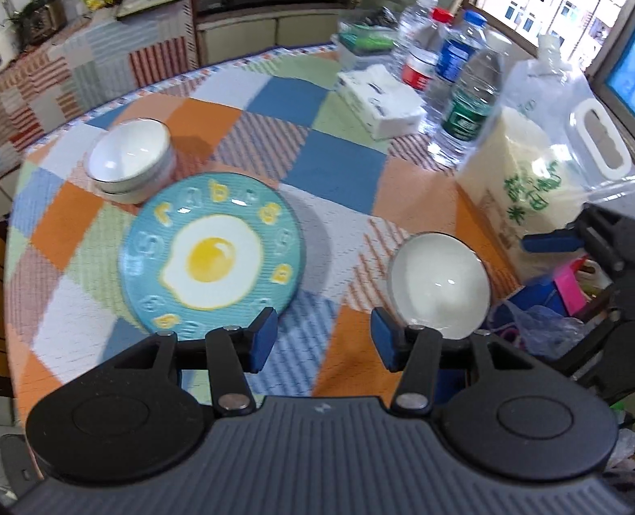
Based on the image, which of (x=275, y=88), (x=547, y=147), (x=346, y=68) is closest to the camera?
(x=547, y=147)

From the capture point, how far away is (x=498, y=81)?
28.7 centimetres

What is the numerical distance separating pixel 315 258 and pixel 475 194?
236mm

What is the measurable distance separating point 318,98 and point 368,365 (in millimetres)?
432

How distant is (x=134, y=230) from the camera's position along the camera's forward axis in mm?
290

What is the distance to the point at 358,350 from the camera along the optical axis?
0.306 m

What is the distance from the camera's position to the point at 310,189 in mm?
390

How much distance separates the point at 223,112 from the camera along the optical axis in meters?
0.445

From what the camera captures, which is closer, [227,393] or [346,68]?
[227,393]

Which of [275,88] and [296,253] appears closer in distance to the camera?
[296,253]

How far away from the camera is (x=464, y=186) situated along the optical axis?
391 millimetres

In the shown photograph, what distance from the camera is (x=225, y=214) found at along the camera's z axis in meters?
0.332

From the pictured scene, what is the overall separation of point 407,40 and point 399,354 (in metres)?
0.514

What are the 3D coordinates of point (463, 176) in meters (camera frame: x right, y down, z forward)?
(0.210, -0.115, 0.388)

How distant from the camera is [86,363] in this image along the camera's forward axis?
0.863ft

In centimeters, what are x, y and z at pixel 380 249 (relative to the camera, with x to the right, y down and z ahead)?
(7.5, -0.9, 35.9)

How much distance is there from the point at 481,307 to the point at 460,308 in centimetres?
2.8
